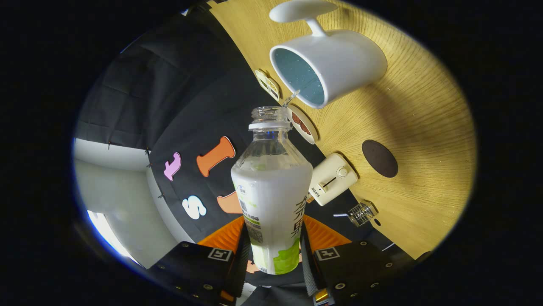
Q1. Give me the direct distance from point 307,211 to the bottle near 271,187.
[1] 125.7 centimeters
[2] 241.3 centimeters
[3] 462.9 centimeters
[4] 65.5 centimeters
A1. 4

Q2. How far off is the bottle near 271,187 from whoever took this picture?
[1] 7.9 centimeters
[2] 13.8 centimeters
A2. 1

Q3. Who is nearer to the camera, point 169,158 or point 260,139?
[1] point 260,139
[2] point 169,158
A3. 1

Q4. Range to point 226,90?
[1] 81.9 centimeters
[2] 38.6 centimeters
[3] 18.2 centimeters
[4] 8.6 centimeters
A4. 1

